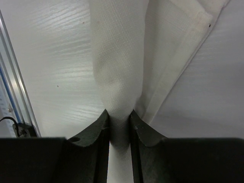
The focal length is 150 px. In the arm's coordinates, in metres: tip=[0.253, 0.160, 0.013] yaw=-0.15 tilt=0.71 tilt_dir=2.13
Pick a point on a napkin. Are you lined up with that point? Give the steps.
Napkin: pixel (118, 57)
Spot straight below the gripper: (123, 108)
Error right in the picture ≈ 0.008 m (measured parallel to the ground, though from here the point appears left of the landing spot)
Error up in the picture ≈ 0.057 m
Picture right, in the arm's axes = (cos(yaw), sin(yaw)) = (cos(-0.15), sin(-0.15)) = (0.989, -0.149)
Picture up, in the arm's axes = (-sin(yaw), cos(yaw)) = (0.149, 0.989)
Move = error right × picture right + error up × picture up = 0.008 × (0.989, -0.149) + 0.057 × (0.149, 0.989) = (0.016, 0.055) m
Goal = tip + move = (0.253, 0.160) + (0.016, 0.055) = (0.269, 0.215) m
Length of the move = √(0.016² + 0.055²) = 0.057 m
Lined up (within 0.02 m)? 0.057 ≥ 0.02, so no
